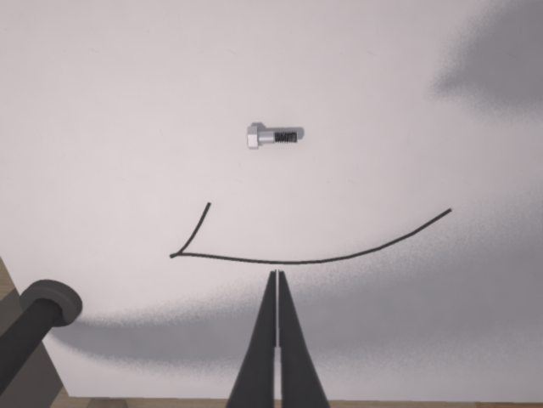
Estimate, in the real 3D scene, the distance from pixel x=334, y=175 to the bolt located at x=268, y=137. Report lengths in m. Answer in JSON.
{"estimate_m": 0.106}
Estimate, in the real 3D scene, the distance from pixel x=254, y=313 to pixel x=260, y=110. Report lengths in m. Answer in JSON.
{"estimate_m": 0.337}
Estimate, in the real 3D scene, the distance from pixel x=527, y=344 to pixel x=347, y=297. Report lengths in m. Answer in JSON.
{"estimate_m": 0.359}
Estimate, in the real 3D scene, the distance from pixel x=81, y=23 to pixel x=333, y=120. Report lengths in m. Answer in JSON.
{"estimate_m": 0.299}
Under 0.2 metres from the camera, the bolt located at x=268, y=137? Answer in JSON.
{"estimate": false}
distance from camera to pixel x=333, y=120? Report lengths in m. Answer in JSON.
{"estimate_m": 0.367}
